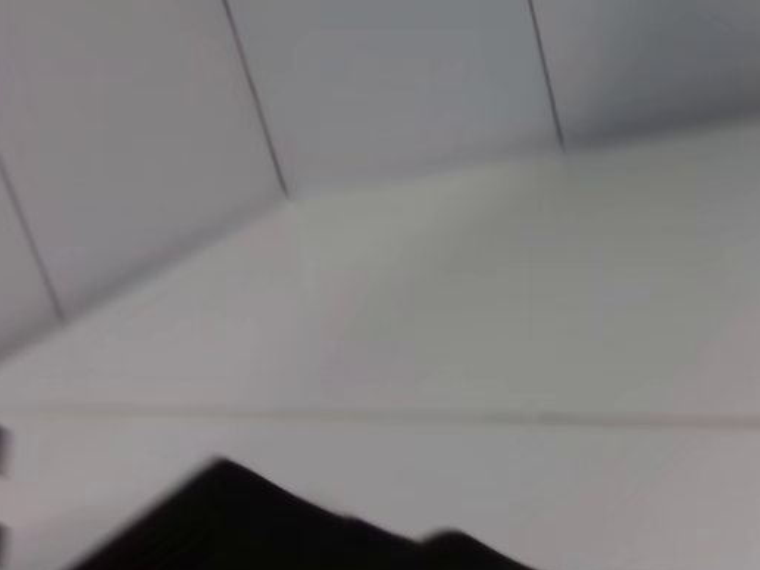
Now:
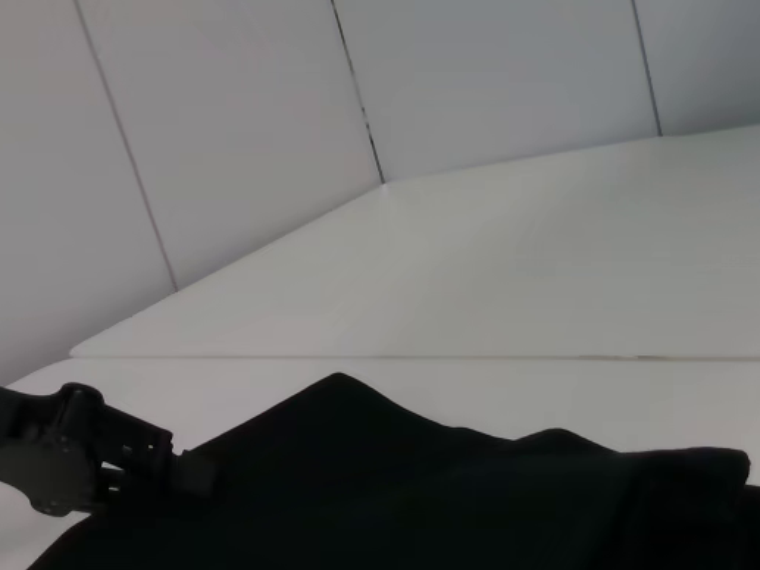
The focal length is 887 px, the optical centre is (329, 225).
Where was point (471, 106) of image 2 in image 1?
[373, 118]
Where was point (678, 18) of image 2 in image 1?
[578, 30]
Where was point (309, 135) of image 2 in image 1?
[206, 150]
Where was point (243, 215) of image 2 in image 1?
[135, 237]
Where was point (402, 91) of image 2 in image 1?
[303, 103]
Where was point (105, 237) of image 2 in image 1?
out of view
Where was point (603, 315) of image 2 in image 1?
[506, 357]
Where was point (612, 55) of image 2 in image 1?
[513, 67]
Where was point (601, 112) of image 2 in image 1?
[504, 125]
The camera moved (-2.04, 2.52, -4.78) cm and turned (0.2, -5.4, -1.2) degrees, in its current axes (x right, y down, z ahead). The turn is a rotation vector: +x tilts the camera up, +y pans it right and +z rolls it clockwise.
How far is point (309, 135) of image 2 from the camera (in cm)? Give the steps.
In image 1: (206, 150)
Lens distortion: small
Corrected for the turn = (206, 150) rotated by (-0.2, 5.4, 1.2) degrees = (292, 152)
Parallax in x = 292 - 309 = -17 px
Pixels from centre = 292 - 329 = -37 px
Depth = (focal length * move right - pixels from centre * move ahead) / parallax = (887 * (-2.04) - (-37) * (-4.78)) / (-17) = (-1809.48 - 176.86) / (-17) = -1986.34 / (-17) = 116.8 cm
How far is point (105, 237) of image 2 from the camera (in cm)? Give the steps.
In image 1: out of view, so can't triangulate
Estimated depth: about 94.9 cm
